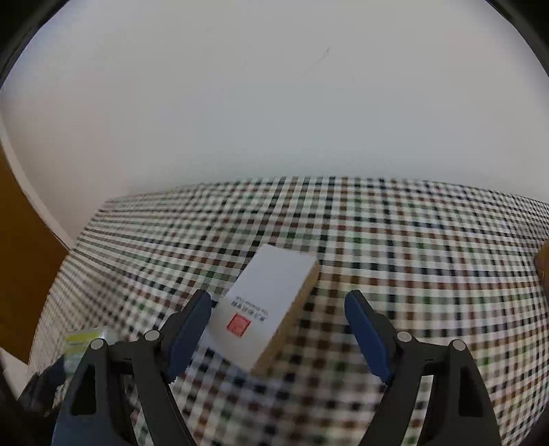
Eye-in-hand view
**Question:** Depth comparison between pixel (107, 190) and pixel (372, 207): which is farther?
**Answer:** pixel (107, 190)

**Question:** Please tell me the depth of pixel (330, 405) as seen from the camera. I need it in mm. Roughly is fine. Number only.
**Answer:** 93

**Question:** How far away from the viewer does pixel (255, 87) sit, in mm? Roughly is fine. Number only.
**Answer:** 188

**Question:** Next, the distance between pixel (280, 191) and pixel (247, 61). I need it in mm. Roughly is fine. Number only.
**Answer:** 154

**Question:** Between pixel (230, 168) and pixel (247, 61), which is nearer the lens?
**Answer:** pixel (247, 61)

